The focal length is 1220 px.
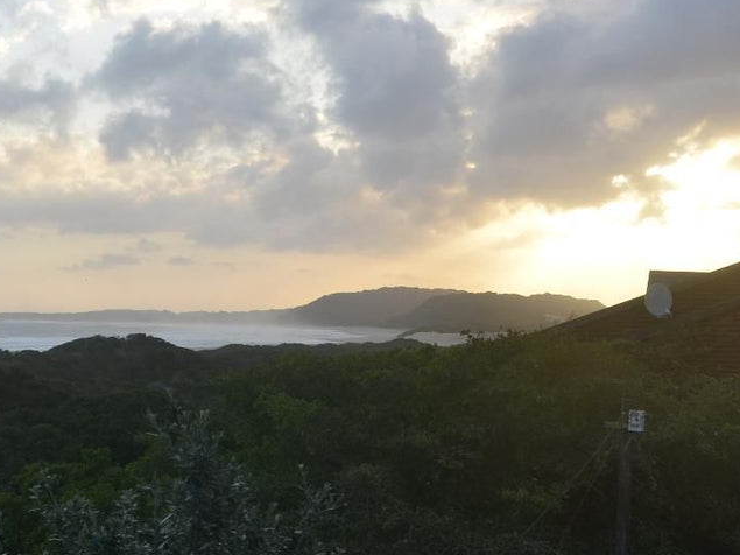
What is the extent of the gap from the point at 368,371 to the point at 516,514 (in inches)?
204

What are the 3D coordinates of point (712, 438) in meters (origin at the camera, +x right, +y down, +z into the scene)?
(4.97, 2.34, 18.02)

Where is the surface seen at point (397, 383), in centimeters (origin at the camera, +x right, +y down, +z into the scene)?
(44, 171, 1985)

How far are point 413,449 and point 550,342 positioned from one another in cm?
334

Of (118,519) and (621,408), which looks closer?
(118,519)

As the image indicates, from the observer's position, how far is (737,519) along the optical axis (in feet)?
59.6

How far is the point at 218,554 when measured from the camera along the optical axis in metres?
6.61

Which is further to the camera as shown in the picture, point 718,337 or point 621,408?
point 718,337

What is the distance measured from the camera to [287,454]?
2028 centimetres

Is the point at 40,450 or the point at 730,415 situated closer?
the point at 730,415

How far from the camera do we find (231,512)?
6.72 meters

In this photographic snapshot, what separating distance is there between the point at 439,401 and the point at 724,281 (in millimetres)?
6767

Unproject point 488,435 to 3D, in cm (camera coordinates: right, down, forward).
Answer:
(179, 240, 1870)

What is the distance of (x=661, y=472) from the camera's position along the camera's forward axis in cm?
1808

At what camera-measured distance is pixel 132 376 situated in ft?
209

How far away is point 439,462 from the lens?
18234 millimetres

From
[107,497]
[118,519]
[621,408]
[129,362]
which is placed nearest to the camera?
[118,519]

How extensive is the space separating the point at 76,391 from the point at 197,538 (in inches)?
1698

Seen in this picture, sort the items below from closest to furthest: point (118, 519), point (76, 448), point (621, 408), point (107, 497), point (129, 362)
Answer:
point (118, 519), point (621, 408), point (107, 497), point (76, 448), point (129, 362)

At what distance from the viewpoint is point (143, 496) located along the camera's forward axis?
8152 mm

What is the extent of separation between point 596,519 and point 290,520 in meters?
11.4

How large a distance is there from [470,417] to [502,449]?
703mm

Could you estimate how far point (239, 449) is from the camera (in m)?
22.3
